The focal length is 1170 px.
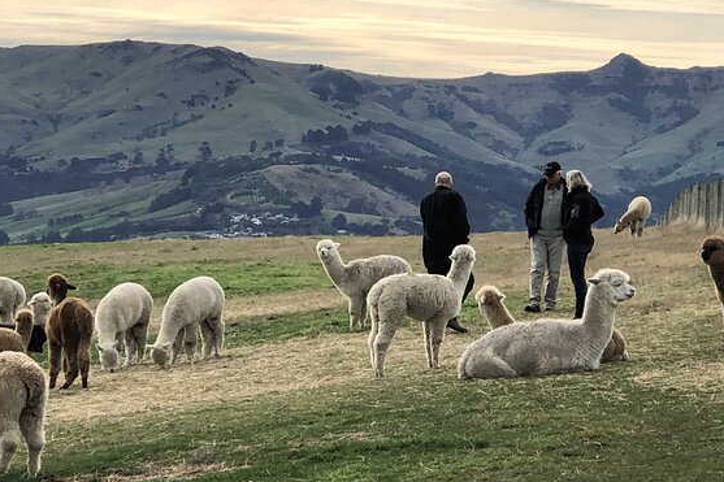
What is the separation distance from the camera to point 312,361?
55.4ft

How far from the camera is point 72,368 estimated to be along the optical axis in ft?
55.6

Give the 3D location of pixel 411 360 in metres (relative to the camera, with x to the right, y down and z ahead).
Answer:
(0.66, 1.61, 15.79)

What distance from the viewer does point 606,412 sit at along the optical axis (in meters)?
10.8

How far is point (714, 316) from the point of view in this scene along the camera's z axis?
16.9 metres

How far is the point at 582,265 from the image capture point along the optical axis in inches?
721

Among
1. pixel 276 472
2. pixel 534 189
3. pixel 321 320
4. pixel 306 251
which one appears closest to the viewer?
pixel 276 472

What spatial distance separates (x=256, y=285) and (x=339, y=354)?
13.9 meters

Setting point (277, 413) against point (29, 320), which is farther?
point (29, 320)

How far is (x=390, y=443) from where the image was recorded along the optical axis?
416 inches

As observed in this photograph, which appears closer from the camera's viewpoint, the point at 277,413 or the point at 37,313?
the point at 277,413

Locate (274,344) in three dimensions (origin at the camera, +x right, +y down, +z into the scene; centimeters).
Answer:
(-145, 173, 1963)

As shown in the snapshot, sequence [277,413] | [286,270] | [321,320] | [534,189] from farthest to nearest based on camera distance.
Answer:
1. [286,270]
2. [321,320]
3. [534,189]
4. [277,413]

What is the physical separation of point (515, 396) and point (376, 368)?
2.96m

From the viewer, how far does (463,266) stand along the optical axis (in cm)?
1541

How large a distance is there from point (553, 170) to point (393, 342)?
3.85 metres

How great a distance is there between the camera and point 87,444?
12.2 m

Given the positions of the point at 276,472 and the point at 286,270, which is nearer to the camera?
the point at 276,472

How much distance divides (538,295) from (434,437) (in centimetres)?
954

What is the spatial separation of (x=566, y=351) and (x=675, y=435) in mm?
3518

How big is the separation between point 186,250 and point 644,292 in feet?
76.4

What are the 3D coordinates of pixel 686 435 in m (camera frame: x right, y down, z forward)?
(2.71, 1.62, 9.76)

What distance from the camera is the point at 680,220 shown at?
142 ft
